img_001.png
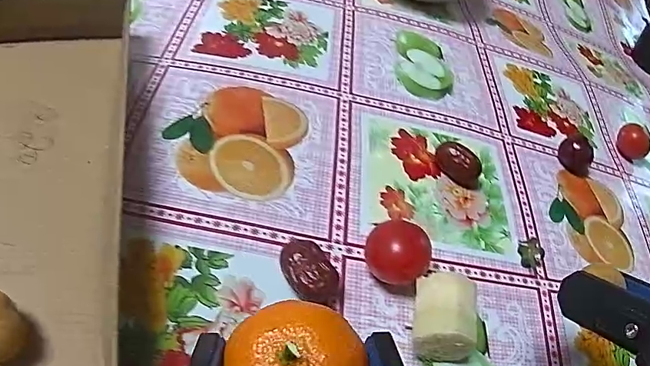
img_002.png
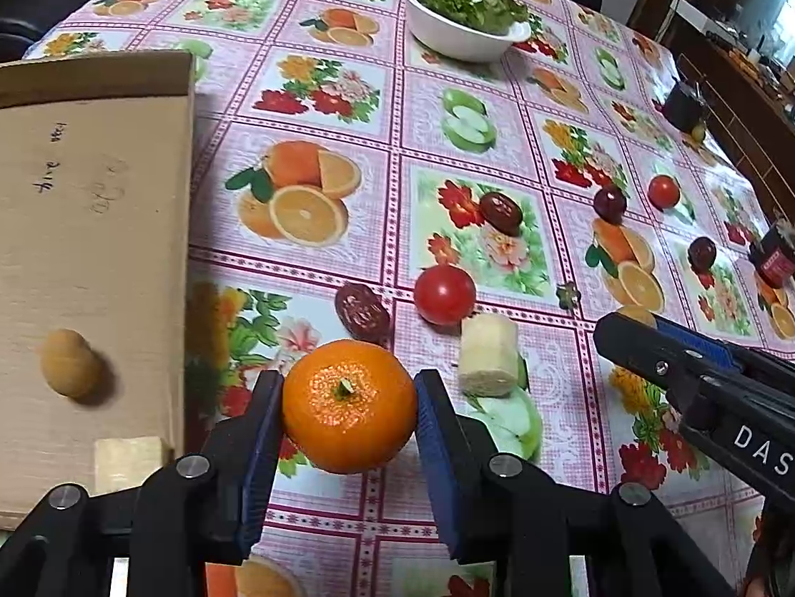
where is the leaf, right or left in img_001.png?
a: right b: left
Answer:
b: left
